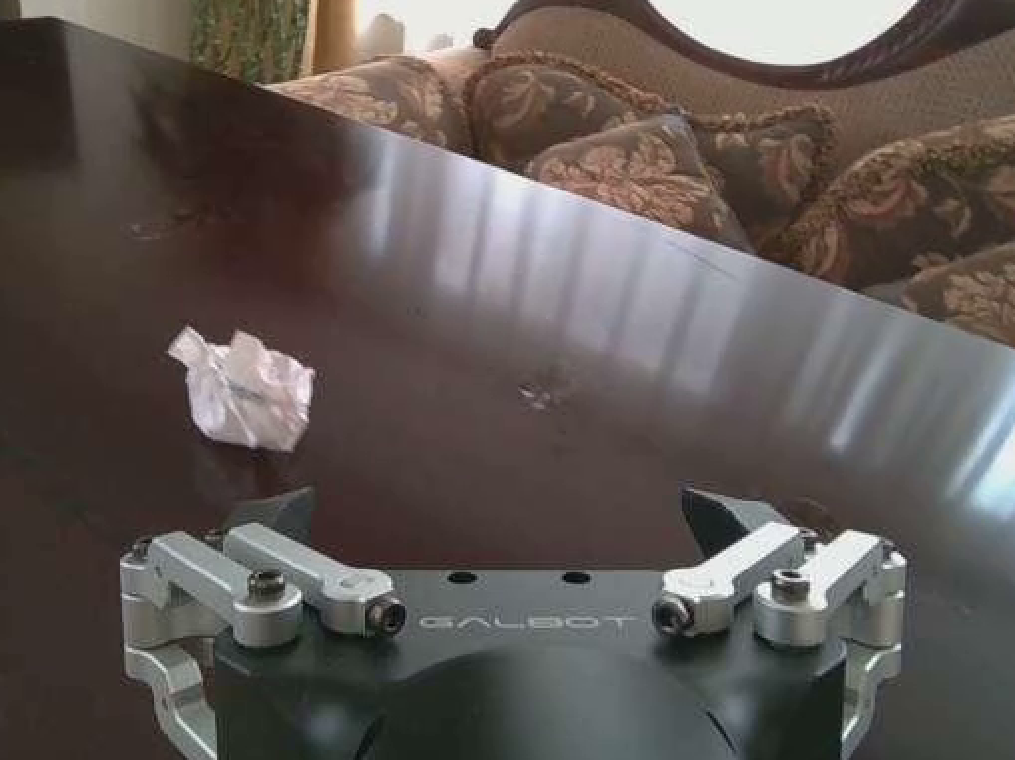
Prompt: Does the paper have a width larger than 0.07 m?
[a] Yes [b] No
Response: [b] No

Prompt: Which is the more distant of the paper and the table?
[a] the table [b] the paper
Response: [a] the table

